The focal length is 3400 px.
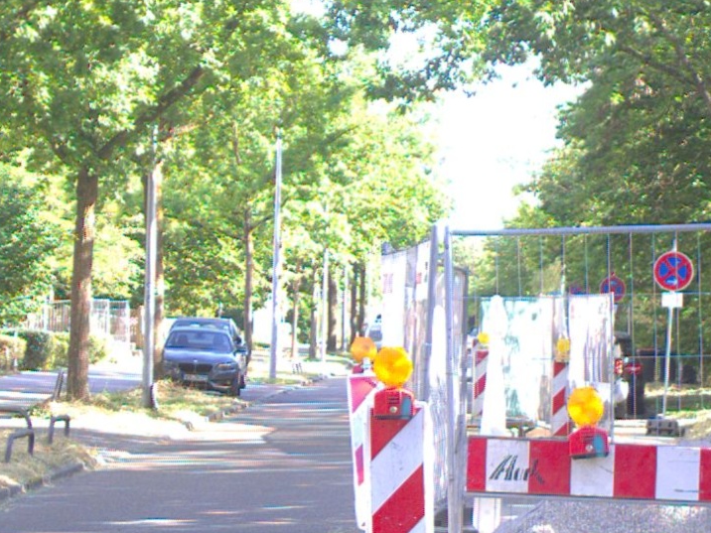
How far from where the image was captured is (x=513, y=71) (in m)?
51.1

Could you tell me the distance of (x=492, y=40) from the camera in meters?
56.3

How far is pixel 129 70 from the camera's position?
47.3 meters

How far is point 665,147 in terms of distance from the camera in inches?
2678

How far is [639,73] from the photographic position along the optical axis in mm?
61616

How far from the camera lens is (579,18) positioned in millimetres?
53500

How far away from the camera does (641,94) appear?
64725 mm

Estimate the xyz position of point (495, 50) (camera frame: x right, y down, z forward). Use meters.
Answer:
(2.08, -3.20, 50.93)

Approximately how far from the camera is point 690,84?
6867 centimetres

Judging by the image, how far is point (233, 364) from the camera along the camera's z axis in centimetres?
6883
